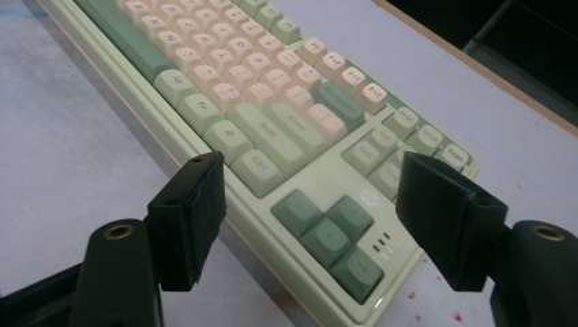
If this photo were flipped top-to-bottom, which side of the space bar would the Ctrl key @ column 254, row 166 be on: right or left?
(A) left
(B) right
(B)
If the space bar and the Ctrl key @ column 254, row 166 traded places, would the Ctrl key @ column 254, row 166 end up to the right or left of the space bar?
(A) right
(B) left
(B)
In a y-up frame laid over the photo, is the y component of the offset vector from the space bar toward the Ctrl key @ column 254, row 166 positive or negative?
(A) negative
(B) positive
(A)
